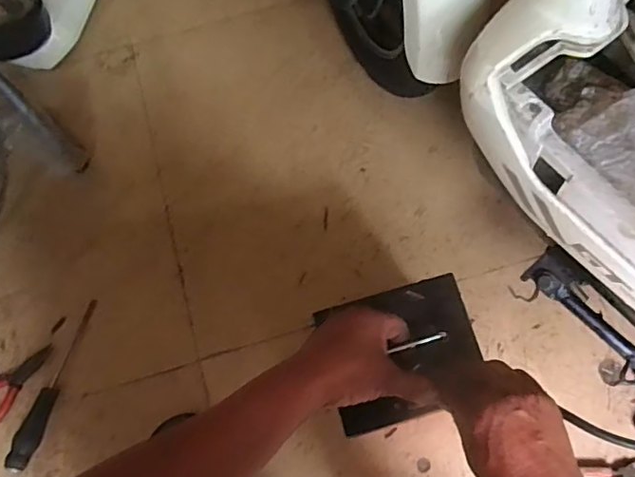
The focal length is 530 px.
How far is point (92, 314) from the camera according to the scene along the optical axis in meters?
0.84

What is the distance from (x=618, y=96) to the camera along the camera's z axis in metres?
0.54

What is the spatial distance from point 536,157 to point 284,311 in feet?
1.43

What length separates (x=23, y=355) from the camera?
0.83m

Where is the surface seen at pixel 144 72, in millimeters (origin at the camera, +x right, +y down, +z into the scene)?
(-294, -282, 1010)

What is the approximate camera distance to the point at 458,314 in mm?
526

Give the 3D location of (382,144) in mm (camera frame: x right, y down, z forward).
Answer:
(114, -150, 892)

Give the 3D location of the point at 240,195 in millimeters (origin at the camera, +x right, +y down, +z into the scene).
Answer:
(-117, -64, 882)

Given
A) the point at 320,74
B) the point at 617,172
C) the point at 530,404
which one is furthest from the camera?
the point at 320,74

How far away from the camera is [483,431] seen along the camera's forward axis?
39.3 cm

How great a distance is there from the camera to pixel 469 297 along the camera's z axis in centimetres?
77.4

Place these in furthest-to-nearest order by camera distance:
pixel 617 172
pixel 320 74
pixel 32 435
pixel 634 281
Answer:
pixel 320 74 → pixel 32 435 → pixel 617 172 → pixel 634 281

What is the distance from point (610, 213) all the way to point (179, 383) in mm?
617

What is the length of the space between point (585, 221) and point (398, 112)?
1.549 feet

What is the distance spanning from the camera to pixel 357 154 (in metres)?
0.89

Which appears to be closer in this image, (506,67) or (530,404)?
(530,404)

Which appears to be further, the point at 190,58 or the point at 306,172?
the point at 190,58

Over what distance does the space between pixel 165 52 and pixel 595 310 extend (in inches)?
33.03

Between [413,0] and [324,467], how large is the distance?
60.0 centimetres

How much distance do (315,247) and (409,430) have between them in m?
0.31

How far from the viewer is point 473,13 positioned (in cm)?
66.0

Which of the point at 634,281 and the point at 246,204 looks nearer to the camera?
the point at 634,281

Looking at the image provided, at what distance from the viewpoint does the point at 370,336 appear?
1.477 feet
